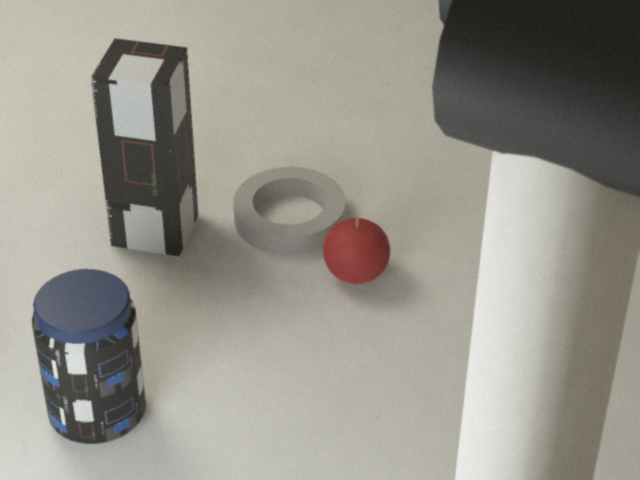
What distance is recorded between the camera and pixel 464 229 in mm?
1481

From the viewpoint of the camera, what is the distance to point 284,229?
4.735 ft

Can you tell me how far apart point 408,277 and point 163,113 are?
0.29 metres

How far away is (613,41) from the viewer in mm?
556

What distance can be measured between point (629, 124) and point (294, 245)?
897 mm

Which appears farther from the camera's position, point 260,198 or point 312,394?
point 260,198

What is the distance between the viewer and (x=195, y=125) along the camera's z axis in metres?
1.62

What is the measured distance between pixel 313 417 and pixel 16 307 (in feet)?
1.05

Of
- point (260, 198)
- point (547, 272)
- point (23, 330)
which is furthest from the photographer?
point (260, 198)

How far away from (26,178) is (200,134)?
19.9cm

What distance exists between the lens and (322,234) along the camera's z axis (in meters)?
1.45

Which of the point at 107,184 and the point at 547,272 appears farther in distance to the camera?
the point at 107,184

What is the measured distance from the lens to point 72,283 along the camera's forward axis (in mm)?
1212

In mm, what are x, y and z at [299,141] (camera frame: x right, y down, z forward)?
(-23, -109, 1597)

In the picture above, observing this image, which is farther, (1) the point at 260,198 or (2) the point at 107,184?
(1) the point at 260,198

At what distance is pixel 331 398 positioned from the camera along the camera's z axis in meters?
1.30

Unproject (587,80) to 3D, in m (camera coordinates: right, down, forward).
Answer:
(0.104, -0.062, 0.559)

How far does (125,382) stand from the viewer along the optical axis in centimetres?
122.2

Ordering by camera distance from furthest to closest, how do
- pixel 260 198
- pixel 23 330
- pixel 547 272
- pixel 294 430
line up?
pixel 260 198 > pixel 23 330 > pixel 294 430 > pixel 547 272

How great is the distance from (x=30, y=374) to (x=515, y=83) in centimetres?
84.3

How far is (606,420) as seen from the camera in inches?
50.36

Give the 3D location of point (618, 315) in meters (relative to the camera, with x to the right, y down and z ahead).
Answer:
(0.137, 0.035, 0.662)

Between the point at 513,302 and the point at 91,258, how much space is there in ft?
2.80
